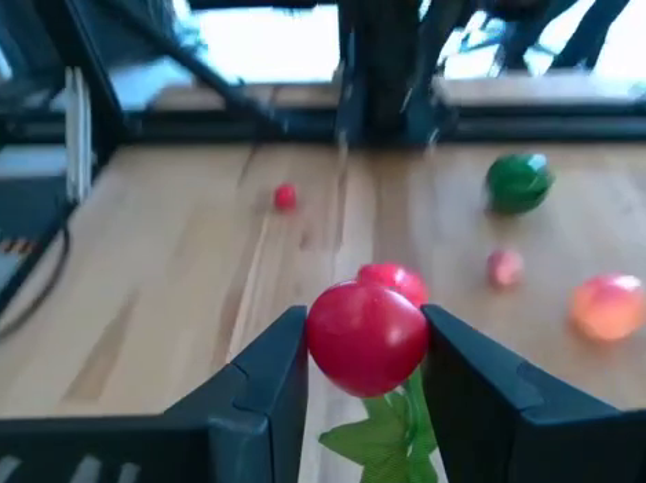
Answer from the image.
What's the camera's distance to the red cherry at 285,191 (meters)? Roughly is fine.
The red cherry at 285,191 sits about 0.49 meters away.
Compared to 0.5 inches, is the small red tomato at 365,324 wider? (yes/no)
Yes.
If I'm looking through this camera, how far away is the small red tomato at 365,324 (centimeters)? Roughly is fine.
Around 9 centimeters.
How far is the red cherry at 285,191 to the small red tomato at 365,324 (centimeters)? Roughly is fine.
Looks like 41 centimeters.
